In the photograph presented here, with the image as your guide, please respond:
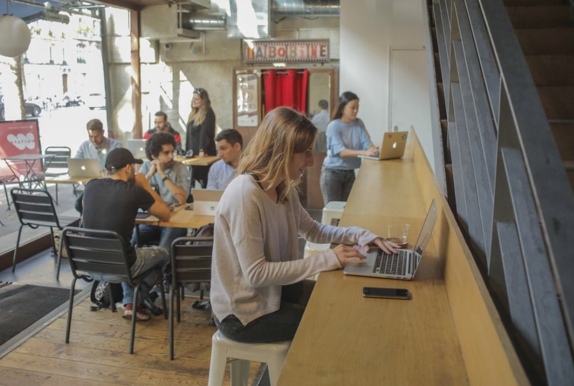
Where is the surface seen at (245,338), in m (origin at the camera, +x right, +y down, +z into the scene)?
(-0.16, 0.57, 2.16)

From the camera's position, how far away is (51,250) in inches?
233

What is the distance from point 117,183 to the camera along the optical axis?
3.70 meters

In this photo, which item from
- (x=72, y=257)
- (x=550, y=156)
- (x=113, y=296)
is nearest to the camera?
(x=550, y=156)

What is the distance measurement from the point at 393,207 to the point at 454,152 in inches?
30.5

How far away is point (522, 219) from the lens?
1182mm

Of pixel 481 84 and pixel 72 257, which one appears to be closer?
pixel 481 84

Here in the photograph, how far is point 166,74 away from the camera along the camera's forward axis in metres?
8.64

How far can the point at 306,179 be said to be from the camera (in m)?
7.82

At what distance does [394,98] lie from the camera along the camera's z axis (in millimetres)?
7300

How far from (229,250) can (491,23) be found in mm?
1183

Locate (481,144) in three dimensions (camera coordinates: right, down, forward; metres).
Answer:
(0.68, -0.17, 1.95)

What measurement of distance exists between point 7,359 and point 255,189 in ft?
8.33

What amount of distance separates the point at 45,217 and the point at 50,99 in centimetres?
255

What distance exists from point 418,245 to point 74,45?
6783 mm

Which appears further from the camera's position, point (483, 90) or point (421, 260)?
point (421, 260)

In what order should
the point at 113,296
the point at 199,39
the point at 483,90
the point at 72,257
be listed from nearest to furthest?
the point at 483,90 < the point at 72,257 < the point at 113,296 < the point at 199,39

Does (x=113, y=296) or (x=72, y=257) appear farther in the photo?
(x=113, y=296)

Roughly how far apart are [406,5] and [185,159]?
344cm

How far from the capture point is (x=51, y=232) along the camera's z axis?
558cm

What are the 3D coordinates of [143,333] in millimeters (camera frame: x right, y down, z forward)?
(-1038, 1015, 3989)

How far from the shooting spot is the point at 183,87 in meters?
8.66

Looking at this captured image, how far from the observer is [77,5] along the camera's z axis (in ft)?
24.2
